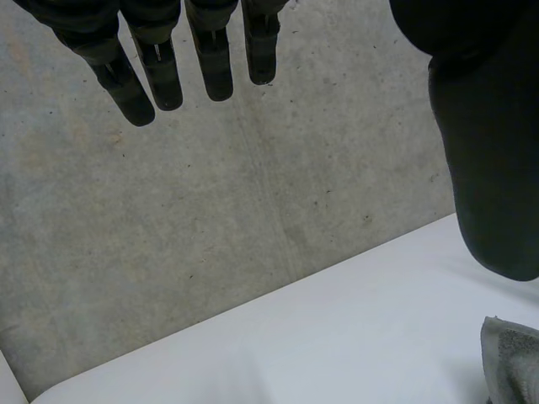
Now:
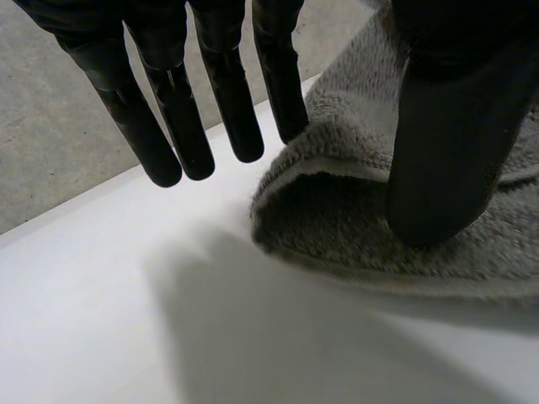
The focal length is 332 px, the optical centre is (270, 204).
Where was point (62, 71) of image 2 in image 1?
[246, 213]
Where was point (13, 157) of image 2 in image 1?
[201, 274]
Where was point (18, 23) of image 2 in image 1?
[226, 181]
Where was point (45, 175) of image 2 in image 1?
[218, 288]
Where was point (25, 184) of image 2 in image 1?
[204, 294]
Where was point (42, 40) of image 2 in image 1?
[238, 192]
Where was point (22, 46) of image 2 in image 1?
[225, 196]
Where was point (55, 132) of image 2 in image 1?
[231, 257]
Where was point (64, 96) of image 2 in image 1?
[243, 231]
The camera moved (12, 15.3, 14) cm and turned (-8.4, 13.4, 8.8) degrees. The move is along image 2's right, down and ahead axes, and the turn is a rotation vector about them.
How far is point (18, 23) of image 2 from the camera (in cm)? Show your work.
Same point in image 1: (226, 181)
Lens distortion: small
With the camera's turn undone = (226, 181) rotated by (8.4, -13.4, -8.8) degrees = (134, 142)
Disparity in y = 142 - 23 = 119 px
Pixels from centre = 142 - 204 = -62 px
Depth = (focal length · move down - pixels from centre · move ahead) / disparity = (332 · 15.3 - (-62) · 14) / 119 = (5079.6 - (-868)) / 119 = 5947.6 / 119 = 50.0 cm
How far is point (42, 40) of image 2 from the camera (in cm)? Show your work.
Same point in image 1: (238, 192)
Lens distortion: small
With the camera's turn undone = (238, 192) rotated by (8.4, -13.4, -8.8) degrees = (150, 152)
Disparity in y = 152 - 40 = 112 px
Pixels from centre = 152 - 204 = -52 px
Depth = (focal length · move down - pixels from centre · move ahead) / disparity = (332 · 15.3 - (-52) · 14) / 112 = (5079.6 - (-728)) / 112 = 5807.6 / 112 = 51.9 cm
